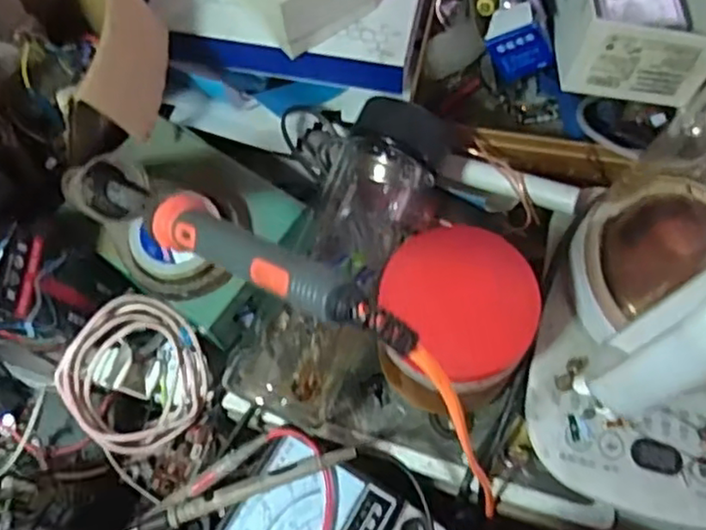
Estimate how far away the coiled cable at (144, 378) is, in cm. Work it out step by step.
Edges: (176, 310), (92, 441)
Physical size ≈ 9.9 cm
Size in the image = sqrt((176 - 92)^2 + (441 - 310)^2) = 156 px
Focal length ≈ 670 px
Distance from the camera = focal length * physical size / size in the image = 670 * 9.9 / 156 = 42.5 cm
